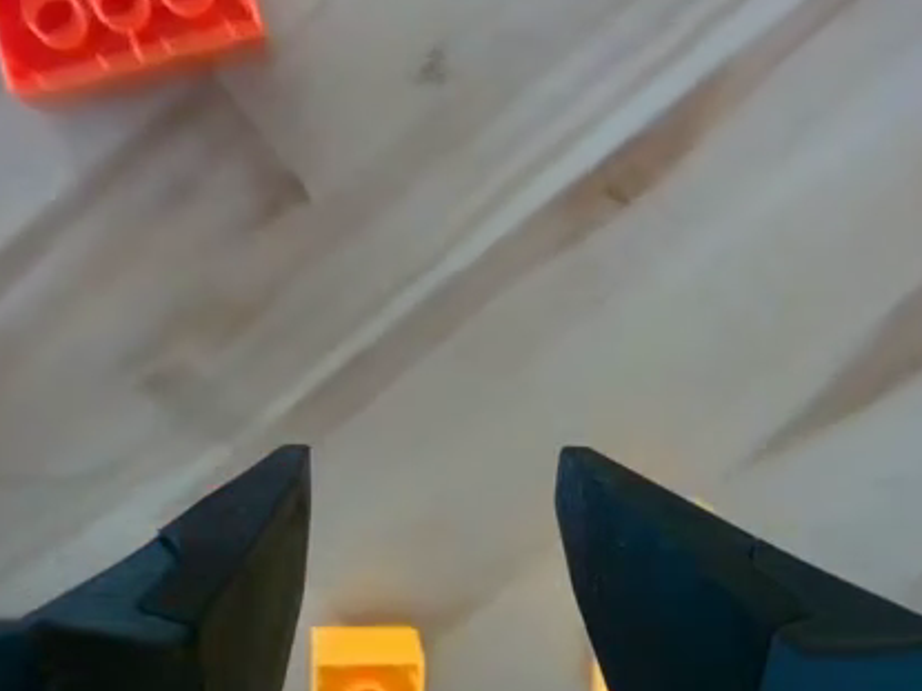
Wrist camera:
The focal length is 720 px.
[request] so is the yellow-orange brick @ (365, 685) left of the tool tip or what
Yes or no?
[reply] Yes.
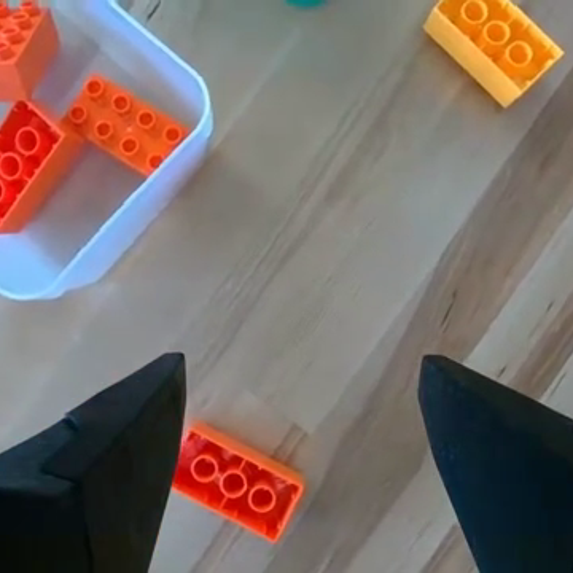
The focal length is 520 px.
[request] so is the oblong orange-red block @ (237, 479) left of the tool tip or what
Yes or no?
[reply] Yes.
